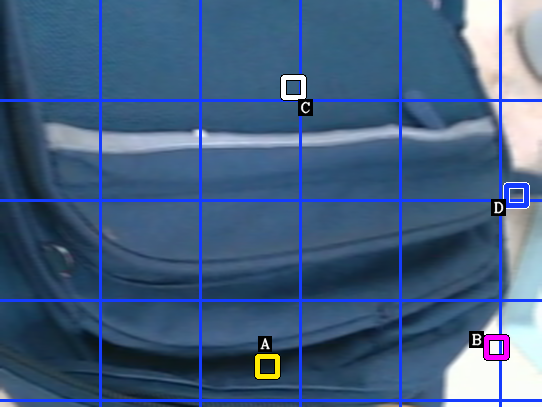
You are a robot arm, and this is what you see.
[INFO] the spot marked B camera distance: 40.7 centimetres
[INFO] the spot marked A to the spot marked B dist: 24.4 centimetres
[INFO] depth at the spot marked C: 25.3 centimetres
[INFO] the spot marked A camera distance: 21.4 centimetres
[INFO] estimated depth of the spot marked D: 44.5 centimetres
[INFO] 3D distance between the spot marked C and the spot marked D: 25.4 centimetres
